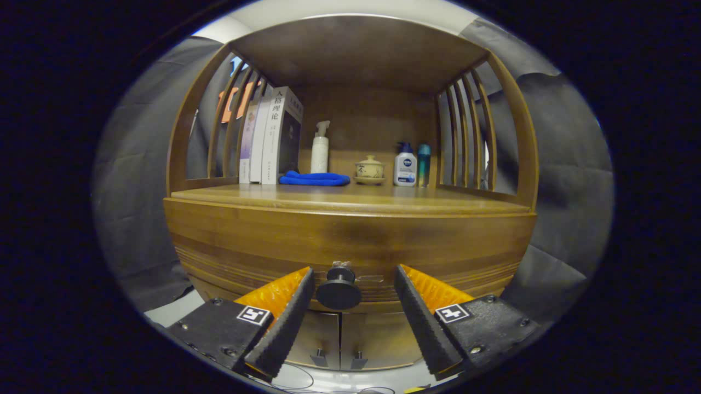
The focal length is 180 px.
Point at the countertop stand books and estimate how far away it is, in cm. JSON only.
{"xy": [271, 137], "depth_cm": 33.8}
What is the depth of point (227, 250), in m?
0.155
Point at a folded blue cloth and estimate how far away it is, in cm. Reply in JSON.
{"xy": [314, 178], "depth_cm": 36.8}
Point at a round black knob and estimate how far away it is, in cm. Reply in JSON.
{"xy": [339, 291], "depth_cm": 11.3}
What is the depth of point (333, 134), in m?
0.495
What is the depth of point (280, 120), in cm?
33.1
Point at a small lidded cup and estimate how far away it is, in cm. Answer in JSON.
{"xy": [369, 168], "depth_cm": 43.0}
